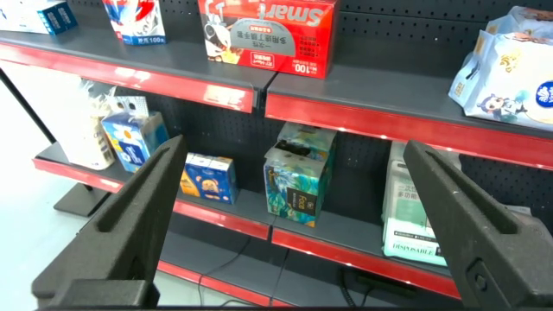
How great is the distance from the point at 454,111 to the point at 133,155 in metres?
0.74

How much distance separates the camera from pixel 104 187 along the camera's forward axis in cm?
83.0

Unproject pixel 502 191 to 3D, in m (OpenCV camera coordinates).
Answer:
(0.633, 0.080, 0.771)

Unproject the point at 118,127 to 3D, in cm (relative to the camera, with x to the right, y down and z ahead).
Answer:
(-39.3, -8.8, 72.2)

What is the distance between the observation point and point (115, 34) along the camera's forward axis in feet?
2.09

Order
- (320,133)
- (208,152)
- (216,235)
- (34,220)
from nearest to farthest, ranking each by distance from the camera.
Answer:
(320,133), (208,152), (216,235), (34,220)

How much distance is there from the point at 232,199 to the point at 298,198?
19.2 centimetres

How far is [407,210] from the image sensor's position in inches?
26.43

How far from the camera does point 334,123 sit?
44.8 cm

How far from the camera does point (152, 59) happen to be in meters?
0.54

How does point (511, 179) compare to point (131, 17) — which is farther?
point (511, 179)

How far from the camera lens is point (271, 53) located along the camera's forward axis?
1.628 feet

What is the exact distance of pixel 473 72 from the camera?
40.3 cm

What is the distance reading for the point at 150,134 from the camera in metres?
0.74

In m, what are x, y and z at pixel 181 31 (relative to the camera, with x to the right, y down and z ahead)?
(-0.213, -0.303, 0.654)

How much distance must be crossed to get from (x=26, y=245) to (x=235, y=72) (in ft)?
3.98

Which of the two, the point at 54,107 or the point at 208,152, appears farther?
the point at 208,152

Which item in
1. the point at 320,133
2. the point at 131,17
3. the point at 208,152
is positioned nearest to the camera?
the point at 131,17

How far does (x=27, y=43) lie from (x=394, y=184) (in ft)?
2.87

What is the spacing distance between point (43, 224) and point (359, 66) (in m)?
1.39

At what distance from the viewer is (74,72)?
57.7cm

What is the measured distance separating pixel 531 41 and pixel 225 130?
29.80 inches

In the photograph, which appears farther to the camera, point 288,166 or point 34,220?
point 34,220
